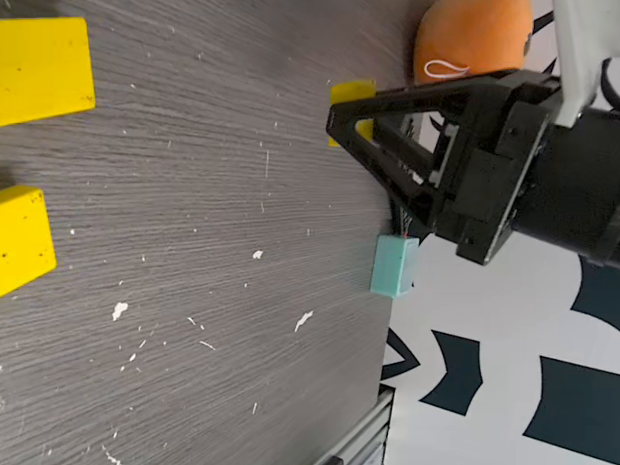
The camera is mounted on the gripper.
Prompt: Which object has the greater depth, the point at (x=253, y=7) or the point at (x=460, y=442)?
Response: The point at (x=460, y=442).

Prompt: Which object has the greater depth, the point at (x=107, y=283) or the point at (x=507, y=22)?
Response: The point at (x=507, y=22).

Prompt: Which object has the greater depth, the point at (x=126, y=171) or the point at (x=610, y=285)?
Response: The point at (x=610, y=285).

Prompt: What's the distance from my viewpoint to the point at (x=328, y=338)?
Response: 0.527 m.

